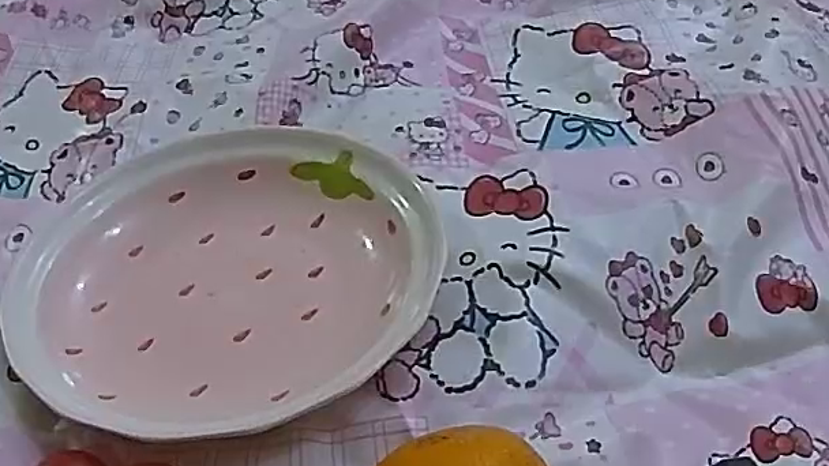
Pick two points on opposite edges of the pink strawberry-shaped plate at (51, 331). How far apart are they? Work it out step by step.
Physical size ≈ 19.7 cm
Opposite edges: (14, 374), (430, 196)
Apparent size = √((430 - 14)² + (374 - 196)²) = 452 px
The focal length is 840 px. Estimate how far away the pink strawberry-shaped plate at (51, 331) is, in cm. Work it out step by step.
Depth = focal length · physical size / apparent size = 840 · 19.7 / 452 = 36.6 cm
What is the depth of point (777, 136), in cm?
37.2
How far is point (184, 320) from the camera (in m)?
0.37
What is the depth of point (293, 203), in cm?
42.0
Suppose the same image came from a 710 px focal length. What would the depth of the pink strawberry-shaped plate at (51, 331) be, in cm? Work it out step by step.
Depth = focal length · physical size / apparent size = 710 · 19.7 / 452 = 30.9 cm
